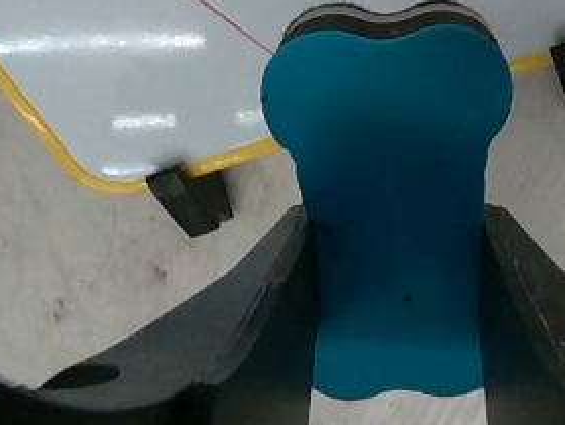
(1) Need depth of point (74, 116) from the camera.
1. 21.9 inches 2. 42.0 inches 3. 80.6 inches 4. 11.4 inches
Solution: 4
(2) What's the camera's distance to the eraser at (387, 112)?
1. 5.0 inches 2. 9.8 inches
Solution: 1
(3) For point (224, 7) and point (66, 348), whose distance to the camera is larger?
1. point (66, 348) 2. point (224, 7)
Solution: 1
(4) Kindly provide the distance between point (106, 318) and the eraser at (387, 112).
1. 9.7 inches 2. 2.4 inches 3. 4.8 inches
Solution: 1
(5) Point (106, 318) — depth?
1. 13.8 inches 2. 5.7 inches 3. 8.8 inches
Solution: 1
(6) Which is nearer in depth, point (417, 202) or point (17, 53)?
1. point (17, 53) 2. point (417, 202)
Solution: 2
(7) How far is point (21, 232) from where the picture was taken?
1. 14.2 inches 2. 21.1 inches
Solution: 1
